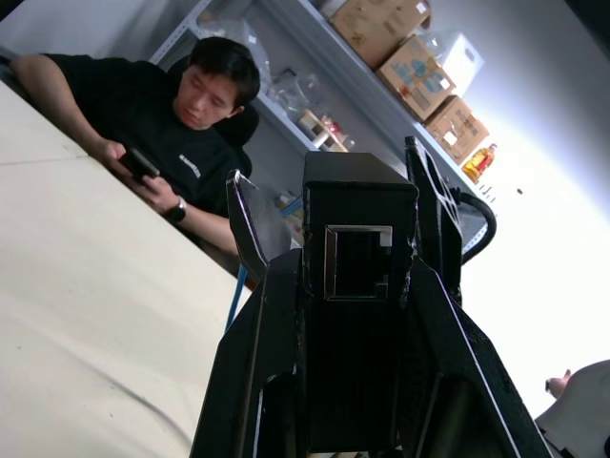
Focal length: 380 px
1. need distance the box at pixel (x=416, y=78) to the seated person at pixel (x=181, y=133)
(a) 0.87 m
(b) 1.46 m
(a) 0.87 m
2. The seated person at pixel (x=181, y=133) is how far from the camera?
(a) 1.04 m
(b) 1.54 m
(a) 1.04 m
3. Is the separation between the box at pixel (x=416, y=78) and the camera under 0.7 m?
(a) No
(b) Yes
(a) No
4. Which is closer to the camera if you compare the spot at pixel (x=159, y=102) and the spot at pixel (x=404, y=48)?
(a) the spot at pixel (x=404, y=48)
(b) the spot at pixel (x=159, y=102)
(b) the spot at pixel (x=159, y=102)
